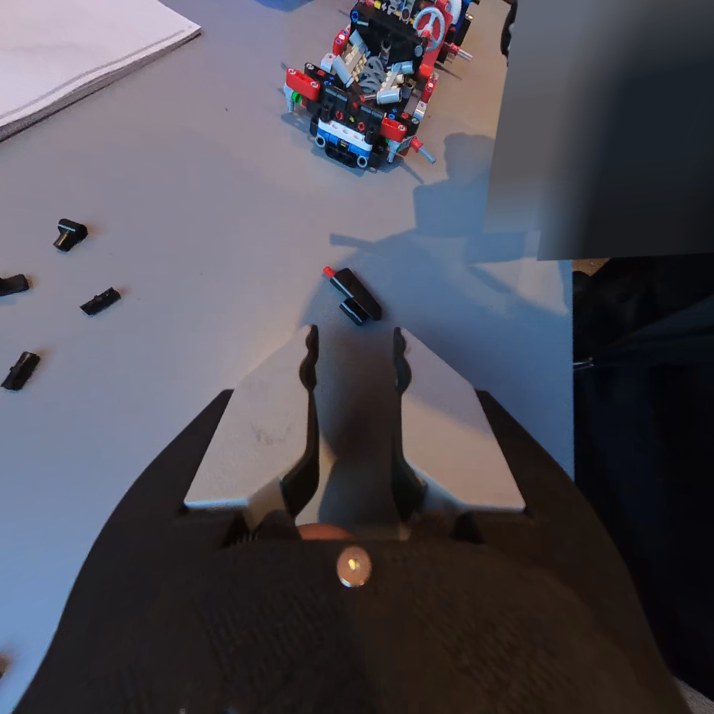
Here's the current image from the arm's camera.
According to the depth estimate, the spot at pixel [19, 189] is 6.0 in from the camera.
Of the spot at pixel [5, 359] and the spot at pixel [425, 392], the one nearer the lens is the spot at pixel [425, 392].
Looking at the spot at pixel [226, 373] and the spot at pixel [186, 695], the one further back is the spot at pixel [226, 373].
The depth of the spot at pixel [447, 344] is 7.5 in.
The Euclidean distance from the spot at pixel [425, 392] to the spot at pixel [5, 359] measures 6.8 in.
